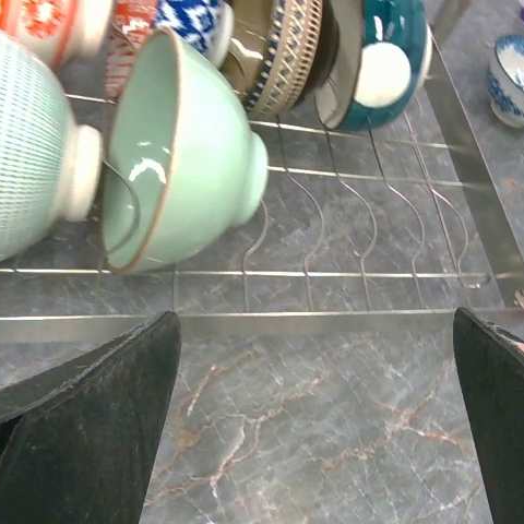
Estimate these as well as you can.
Operator: What's the lateral misalignment of the pale green bowl @ x=186, y=150 relative to the jaws, in inches? Roughly is fine.
Robot: 2 inches left
Operator: how far left or right do the fingers have to go to be in line with the blue-and-white bowl @ x=520, y=95
Measure in inches. Roughly is fine.
Robot: 8 inches right
Operator: Along the approach direction, how far must the gripper still advance to reach the pale green bowl @ x=186, y=150, in inches? Roughly is fine.
Robot: 3 inches
Operator: How much further along its pointing direction must the tool tip go to reach the level of the blue-and-white bowl @ x=520, y=95, in inches? Roughly is fine.
Robot: 14 inches
